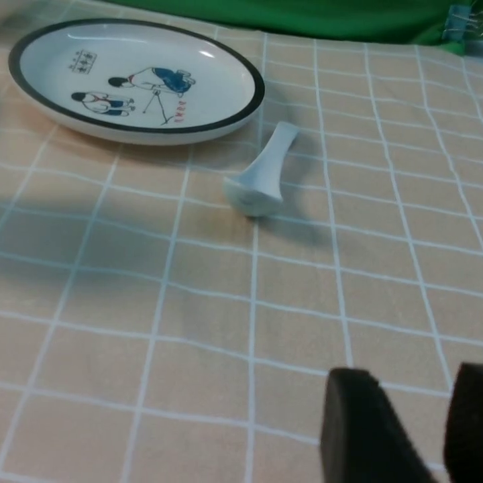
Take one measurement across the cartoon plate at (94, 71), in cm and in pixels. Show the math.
Actual span ≈ 18.5 cm
Edges: (8, 65), (262, 99)
Span in pixels = sqrt((262 - 8)^2 + (99 - 65)^2) = 256 px
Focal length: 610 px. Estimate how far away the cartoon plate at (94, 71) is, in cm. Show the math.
Depth = focal length * actual span / span in pixels = 610 * 18.5 / 256 = 44.1 cm
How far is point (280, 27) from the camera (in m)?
0.612
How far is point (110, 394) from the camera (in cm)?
26.6
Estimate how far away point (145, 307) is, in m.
0.308
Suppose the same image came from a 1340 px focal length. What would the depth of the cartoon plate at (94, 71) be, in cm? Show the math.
Depth = focal length * actual span / span in pixels = 1340 * 18.5 / 256 = 96.8 cm
